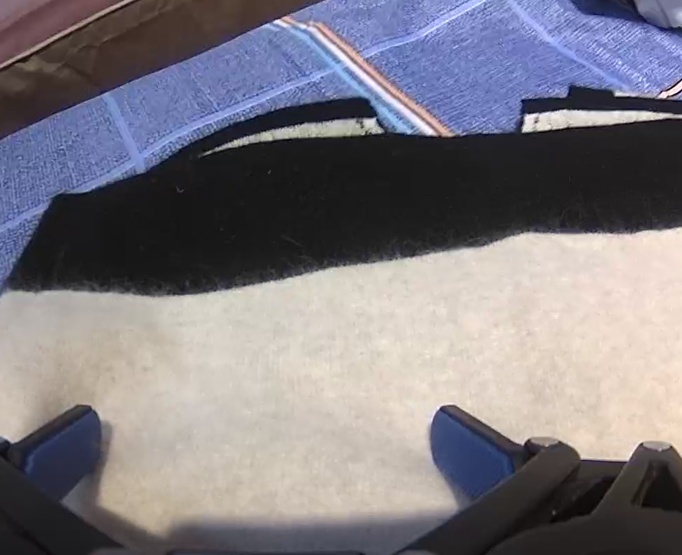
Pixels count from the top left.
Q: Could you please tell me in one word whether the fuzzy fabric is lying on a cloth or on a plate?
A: Cloth
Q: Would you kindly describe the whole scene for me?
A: A fuzzy piece of fabric, cream with a wide black band, is spread over a blue cloth with pale lines and a multicolored stripe. Two gripper fingers with blue pads reach in from the bottom of the view. Part of a brown and pinkish item shows in the top left corner.
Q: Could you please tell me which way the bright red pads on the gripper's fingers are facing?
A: The pads are blue, not red.
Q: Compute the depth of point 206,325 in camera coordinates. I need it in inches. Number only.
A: 7.7
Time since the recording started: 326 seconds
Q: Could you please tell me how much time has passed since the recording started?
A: 326 seconds have passed since the recording started.
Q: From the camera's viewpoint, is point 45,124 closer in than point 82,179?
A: No
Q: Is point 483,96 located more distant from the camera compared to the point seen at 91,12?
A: No
